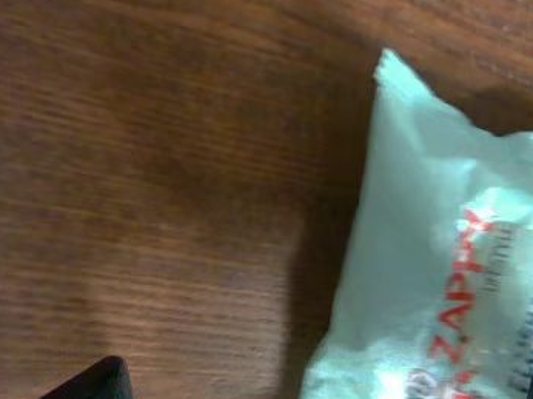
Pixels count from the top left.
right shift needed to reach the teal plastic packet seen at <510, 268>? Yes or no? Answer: yes
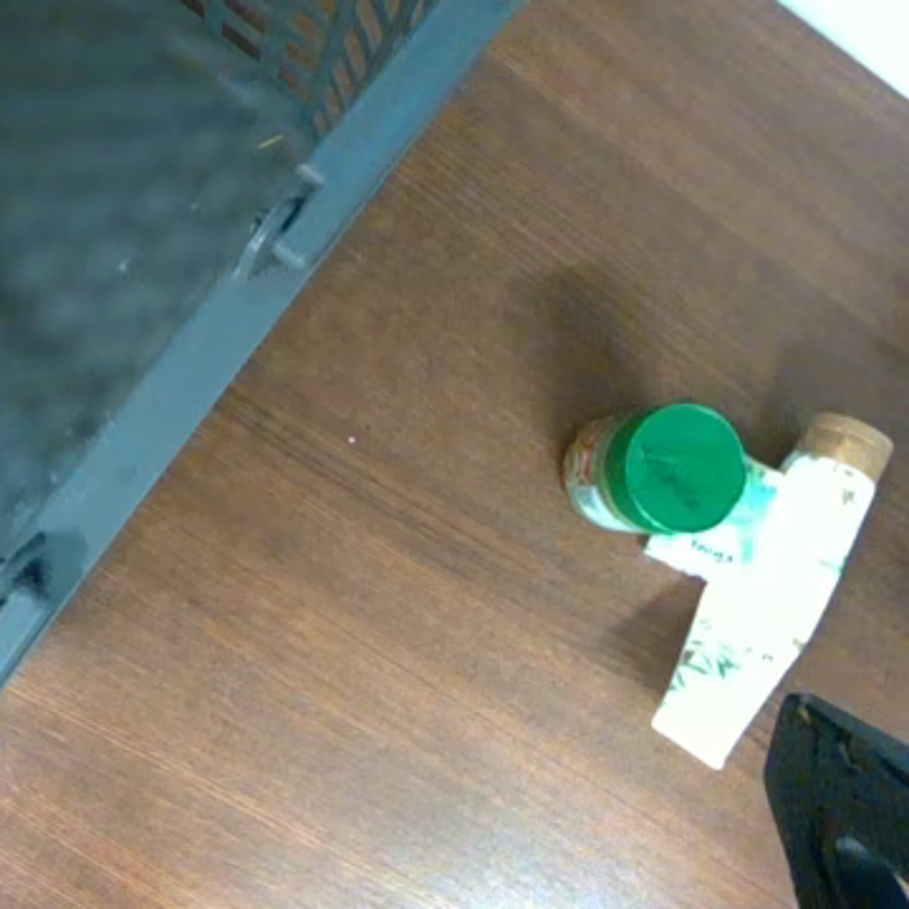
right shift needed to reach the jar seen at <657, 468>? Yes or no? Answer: yes
